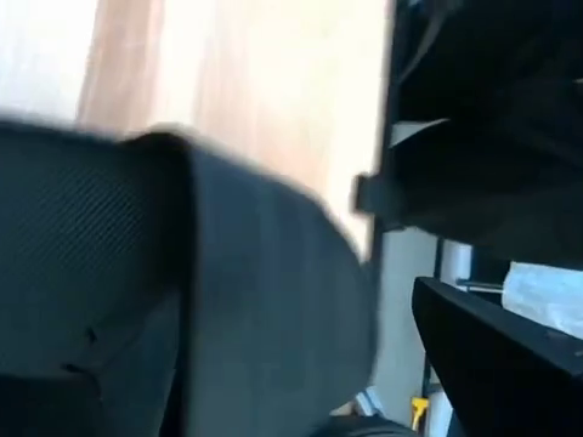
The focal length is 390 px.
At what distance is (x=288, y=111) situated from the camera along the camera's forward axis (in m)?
0.198

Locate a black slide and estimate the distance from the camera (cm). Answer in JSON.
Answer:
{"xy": [115, 279], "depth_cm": 10.5}

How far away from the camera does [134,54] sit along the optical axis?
0.146 meters

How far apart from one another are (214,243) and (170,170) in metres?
0.030

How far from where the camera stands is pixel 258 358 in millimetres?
105

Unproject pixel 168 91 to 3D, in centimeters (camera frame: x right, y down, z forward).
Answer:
(-5.0, -5.1, 15.5)

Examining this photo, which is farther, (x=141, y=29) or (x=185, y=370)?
(x=141, y=29)

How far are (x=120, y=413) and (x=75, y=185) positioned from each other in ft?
0.201

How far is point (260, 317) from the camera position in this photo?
0.350 feet

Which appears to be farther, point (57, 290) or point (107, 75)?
point (107, 75)

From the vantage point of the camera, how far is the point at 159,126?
0.501 feet

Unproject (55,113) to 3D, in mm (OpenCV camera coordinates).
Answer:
(-80, -36, 127)

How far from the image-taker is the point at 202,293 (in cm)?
9.6

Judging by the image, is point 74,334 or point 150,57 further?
point 150,57

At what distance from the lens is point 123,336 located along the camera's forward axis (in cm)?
6.8

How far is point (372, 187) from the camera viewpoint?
241 mm

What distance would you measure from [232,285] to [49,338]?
1.95 inches

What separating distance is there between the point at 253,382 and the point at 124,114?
0.105 metres
